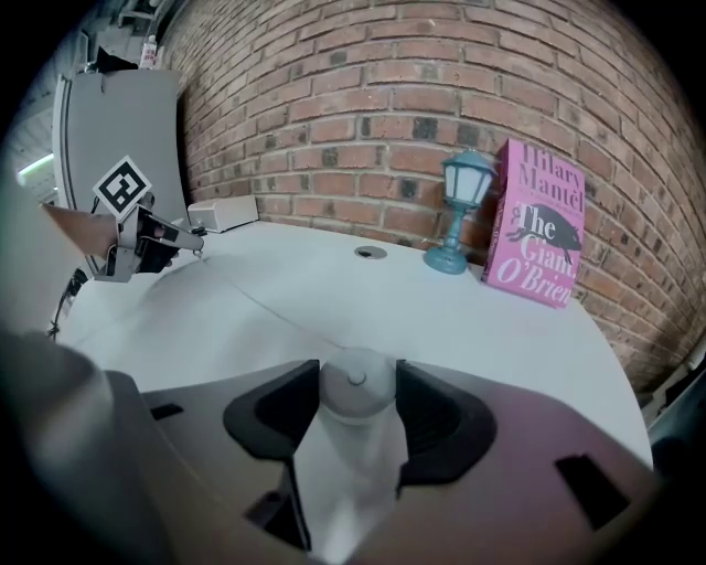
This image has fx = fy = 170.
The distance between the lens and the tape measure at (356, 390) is four inches.
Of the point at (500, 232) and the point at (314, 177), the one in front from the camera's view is the point at (500, 232).
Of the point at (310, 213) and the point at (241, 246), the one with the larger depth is the point at (310, 213).
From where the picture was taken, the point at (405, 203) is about twelve inches away.
